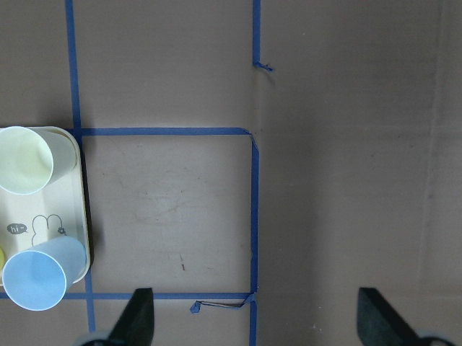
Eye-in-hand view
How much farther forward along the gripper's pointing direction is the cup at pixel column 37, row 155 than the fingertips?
302mm.

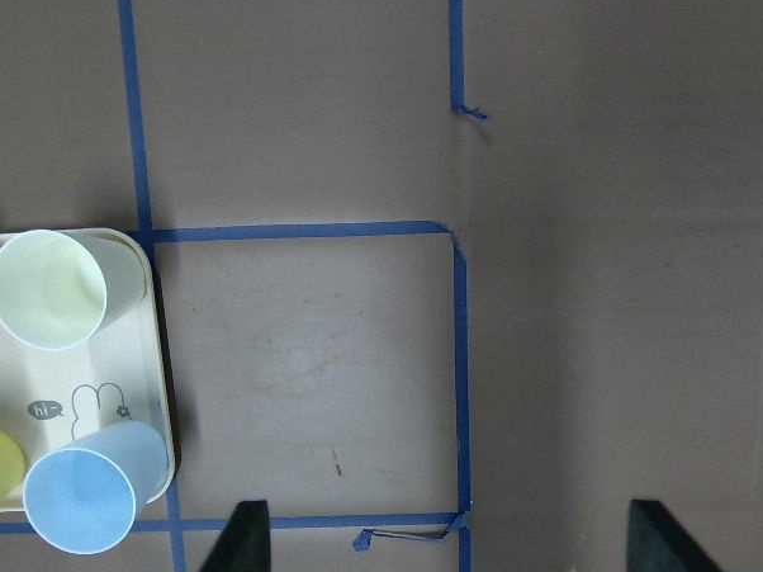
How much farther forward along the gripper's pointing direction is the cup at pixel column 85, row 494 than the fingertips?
271mm.

